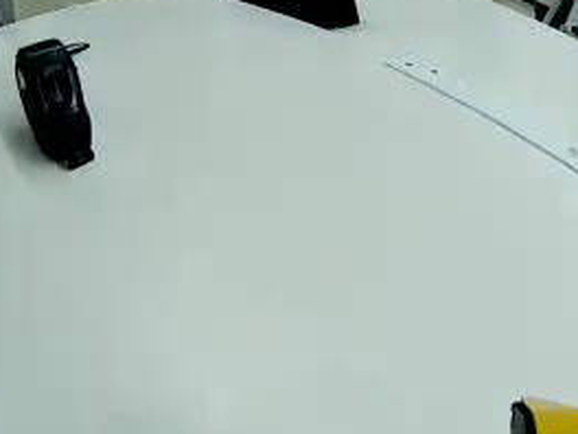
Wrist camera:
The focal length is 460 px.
the tape measure at x=55, y=99 to pixel x=506, y=12 straight line: 0.977 metres
closer to viewer pixel x=3, y=242 vs the tape measure at x=55, y=99: pixel x=3, y=242
pixel x=110, y=237 camera range: 0.293 metres
